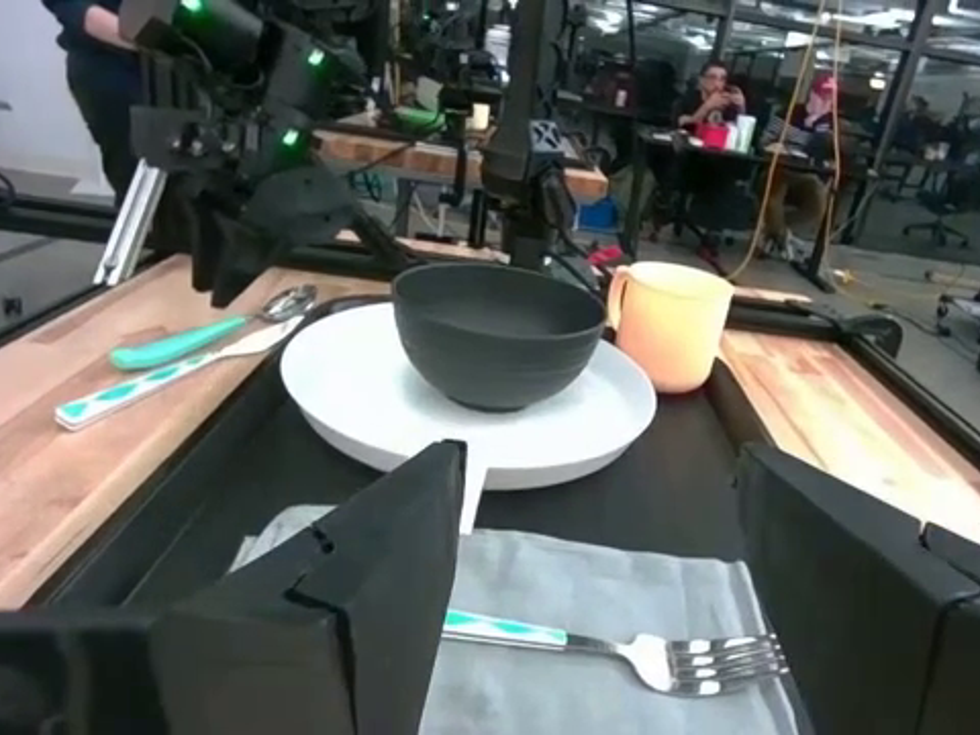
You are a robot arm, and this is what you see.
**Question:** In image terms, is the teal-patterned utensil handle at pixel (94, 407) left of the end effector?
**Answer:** yes

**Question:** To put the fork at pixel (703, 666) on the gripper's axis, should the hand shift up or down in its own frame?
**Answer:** down

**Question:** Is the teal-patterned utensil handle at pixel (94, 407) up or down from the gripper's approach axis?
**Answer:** down

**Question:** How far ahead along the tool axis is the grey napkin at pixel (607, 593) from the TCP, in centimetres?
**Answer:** 16.1 cm

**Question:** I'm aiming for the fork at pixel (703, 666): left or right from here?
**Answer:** right

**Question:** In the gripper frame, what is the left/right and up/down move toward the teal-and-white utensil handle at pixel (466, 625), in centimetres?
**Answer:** left 4.7 cm; down 14.8 cm

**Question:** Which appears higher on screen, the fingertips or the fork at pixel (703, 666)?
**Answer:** the fingertips

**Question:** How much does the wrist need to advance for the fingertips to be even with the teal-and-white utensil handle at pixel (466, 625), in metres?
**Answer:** 0.129 m

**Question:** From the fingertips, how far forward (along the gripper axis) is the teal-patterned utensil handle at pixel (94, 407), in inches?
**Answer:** 10.8 in

